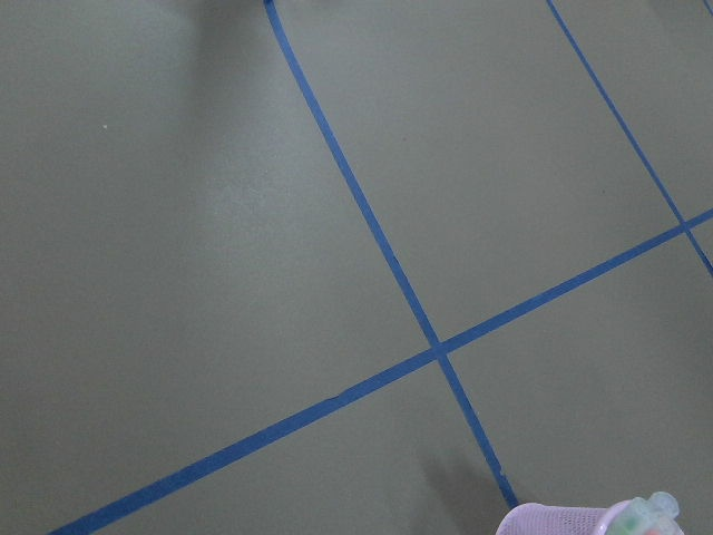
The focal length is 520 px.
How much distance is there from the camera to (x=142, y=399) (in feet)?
1.05

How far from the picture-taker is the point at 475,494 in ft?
1.26

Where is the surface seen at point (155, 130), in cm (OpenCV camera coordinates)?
(-15.0, -10.4, 38.6)

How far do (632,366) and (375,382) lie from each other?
0.899 feet

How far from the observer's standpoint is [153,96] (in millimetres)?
395

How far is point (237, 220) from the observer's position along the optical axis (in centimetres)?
38.7

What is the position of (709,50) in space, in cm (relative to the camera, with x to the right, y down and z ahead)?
(55.1, -34.2, 80.2)

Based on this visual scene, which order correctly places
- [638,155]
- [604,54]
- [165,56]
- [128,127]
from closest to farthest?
[128,127]
[165,56]
[638,155]
[604,54]

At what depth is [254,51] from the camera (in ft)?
1.47

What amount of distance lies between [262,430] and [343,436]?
0.189 ft

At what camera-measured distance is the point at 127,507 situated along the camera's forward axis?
0.971 ft

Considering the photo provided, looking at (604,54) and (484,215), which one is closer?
(484,215)

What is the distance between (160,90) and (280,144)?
0.324 feet

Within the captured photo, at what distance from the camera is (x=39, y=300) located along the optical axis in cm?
31.7

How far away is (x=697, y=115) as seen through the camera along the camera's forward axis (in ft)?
2.35

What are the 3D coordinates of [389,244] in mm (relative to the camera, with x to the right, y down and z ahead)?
(28, -21, 434)

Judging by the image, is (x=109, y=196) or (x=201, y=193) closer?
(x=109, y=196)

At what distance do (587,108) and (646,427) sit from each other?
0.37m

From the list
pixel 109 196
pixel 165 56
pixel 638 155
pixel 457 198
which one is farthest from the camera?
pixel 638 155

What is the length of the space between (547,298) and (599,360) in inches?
2.97

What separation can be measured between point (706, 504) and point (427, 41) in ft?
1.72

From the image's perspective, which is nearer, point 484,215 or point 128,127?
point 128,127

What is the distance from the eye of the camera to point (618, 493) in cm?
43.7
